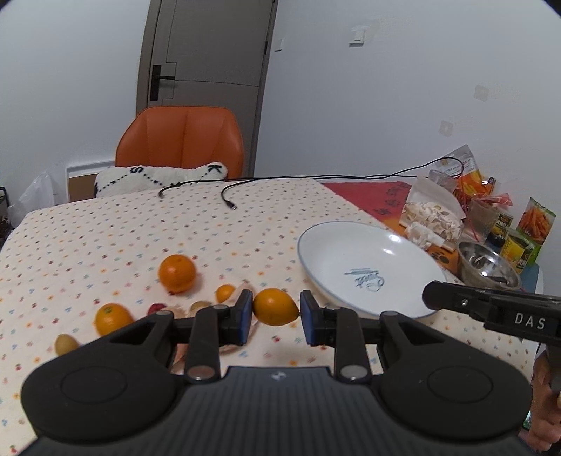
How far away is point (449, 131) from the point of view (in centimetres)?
73.5

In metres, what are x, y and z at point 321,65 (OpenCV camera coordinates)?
(0.233, -0.919, 1.191)

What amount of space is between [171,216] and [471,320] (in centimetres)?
49.9

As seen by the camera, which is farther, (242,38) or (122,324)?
(242,38)

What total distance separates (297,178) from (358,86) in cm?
71.4

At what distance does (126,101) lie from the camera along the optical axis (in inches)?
49.59

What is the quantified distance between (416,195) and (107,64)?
5.647 ft

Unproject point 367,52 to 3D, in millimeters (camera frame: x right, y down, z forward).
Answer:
(405, -833, 933)

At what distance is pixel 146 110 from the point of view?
0.820 meters

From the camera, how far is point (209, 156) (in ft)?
2.945

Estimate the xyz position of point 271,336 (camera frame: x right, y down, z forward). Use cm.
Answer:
(-0.7, 9.9, 24.0)

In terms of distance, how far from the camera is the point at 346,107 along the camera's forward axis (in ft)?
3.688

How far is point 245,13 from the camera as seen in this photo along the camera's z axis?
1305 millimetres

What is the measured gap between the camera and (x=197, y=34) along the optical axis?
4.091ft

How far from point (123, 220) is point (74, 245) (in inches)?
4.01

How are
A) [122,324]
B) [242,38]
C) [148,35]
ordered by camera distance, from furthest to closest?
[242,38]
[148,35]
[122,324]

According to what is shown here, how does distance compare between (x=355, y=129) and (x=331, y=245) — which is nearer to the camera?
(x=331, y=245)

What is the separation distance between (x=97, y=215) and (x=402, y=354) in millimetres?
486

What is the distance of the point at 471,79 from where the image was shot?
23.46 inches

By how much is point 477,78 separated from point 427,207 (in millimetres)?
613

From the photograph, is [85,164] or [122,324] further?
[85,164]

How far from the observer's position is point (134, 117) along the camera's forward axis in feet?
4.392

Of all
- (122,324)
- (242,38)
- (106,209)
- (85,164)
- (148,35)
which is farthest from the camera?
(242,38)
